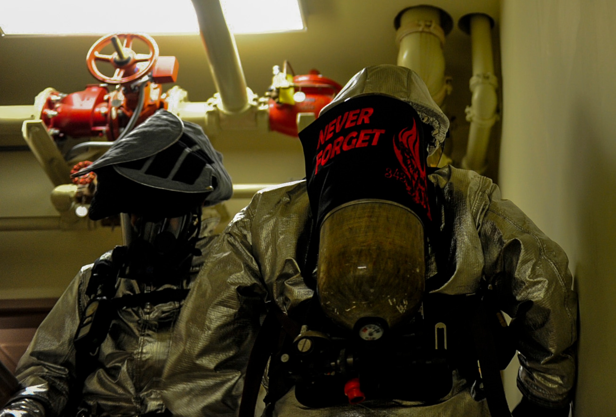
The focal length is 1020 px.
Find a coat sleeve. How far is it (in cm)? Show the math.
Location: (531, 299)
Edge pixels: (494, 184), (563, 404)
Apparent size = √((563 - 494)² + (404 - 184)²) = 231 px
True size ≈ 43.8 cm
Depth = focal length · true size / apparent size = 1020 · 43.8 / 231 = 193.4 cm
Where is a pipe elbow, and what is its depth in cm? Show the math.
Location: (483, 100)
Edge pixels: (481, 124), (485, 74)
Apparent size = √((485 - 481)² + (124 - 74)²) = 50 px
True size ≈ 16.2 cm
Depth = focal length · true size / apparent size = 1020 · 16.2 / 50 = 330.5 cm
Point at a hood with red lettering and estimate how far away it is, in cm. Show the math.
Location: (367, 155)
Edge pixels: (304, 159), (426, 151)
Apparent size = √((426 - 304)² + (159 - 151)²) = 122 px
True size ≈ 22.7 cm
Depth = focal length · true size / apparent size = 1020 · 22.7 / 122 = 189.8 cm
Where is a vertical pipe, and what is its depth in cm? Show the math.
Location: (480, 90)
Edge pixels: (478, 172), (480, 13)
Apparent size = √((480 - 478)² + (172 - 13)²) = 159 px
True size ≈ 51.6 cm
Depth = focal length · true size / apparent size = 1020 · 51.6 / 159 = 331.0 cm
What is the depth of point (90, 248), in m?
3.75
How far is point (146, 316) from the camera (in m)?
2.52
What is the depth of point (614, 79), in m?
1.80
